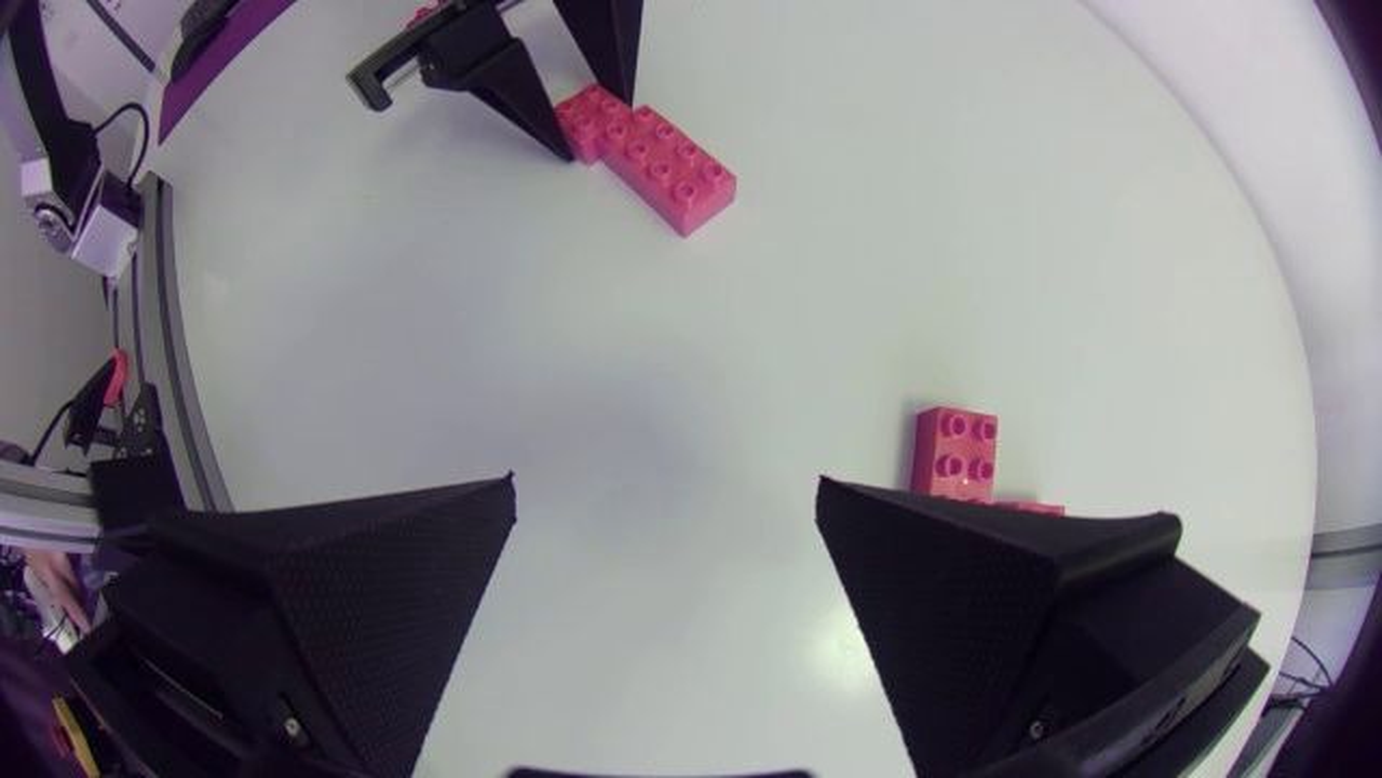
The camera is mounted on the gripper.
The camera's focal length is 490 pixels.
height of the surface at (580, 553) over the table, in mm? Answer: Around 0 mm.
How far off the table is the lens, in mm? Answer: Around 195 mm.
